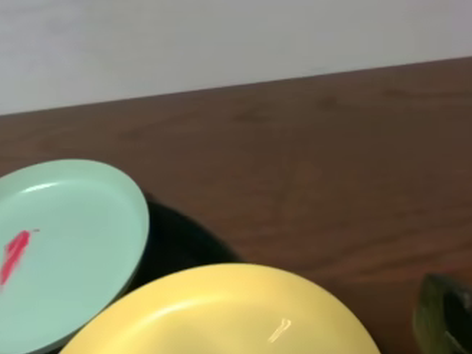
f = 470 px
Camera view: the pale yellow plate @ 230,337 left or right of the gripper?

right

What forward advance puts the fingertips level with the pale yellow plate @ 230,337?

4.9 inches

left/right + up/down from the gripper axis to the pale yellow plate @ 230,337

1.3 inches right / 5.3 inches down

